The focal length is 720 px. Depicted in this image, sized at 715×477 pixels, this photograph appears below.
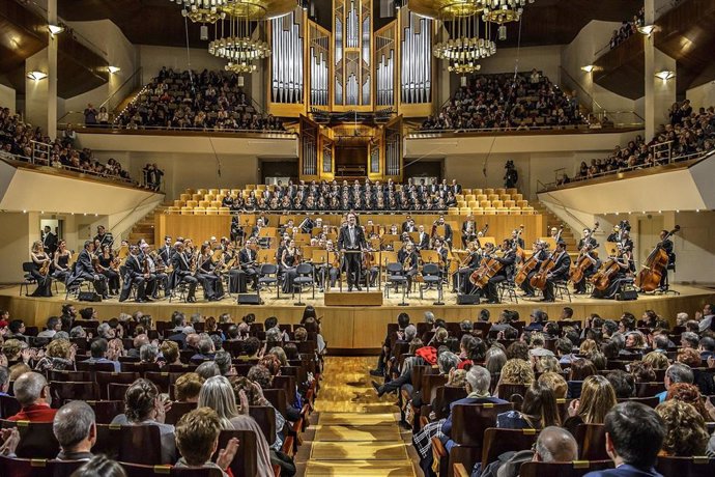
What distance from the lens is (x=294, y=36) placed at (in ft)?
75.8

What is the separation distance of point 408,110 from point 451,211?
6206mm

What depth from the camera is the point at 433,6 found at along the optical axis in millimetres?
16844

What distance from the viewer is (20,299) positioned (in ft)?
40.2

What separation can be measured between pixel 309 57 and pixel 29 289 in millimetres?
12384

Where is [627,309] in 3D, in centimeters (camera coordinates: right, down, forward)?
(437, 115, 1159)

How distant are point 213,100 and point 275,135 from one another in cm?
258

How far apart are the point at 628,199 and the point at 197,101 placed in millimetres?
13259

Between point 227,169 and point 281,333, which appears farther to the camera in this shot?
point 227,169

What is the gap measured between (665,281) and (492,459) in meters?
10.9

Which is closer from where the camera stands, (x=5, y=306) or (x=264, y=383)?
(x=264, y=383)

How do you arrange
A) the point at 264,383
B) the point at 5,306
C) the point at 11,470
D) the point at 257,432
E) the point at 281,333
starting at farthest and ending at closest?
the point at 5,306 → the point at 281,333 → the point at 264,383 → the point at 257,432 → the point at 11,470

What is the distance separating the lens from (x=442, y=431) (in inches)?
168

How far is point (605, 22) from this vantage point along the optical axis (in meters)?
22.2

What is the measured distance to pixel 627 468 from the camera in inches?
90.4

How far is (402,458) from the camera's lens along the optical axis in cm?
534

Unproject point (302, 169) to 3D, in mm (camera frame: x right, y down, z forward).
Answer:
(-1704, -2118, 22016)

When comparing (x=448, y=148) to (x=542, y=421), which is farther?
(x=448, y=148)

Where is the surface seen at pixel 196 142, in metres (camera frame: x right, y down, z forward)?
(-4.85, -2.89, 21.56)

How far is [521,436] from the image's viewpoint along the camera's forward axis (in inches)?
134

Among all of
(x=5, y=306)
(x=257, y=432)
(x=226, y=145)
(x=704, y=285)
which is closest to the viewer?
(x=257, y=432)

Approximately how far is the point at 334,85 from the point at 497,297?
1347 centimetres

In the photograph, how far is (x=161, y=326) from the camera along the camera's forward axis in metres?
8.70
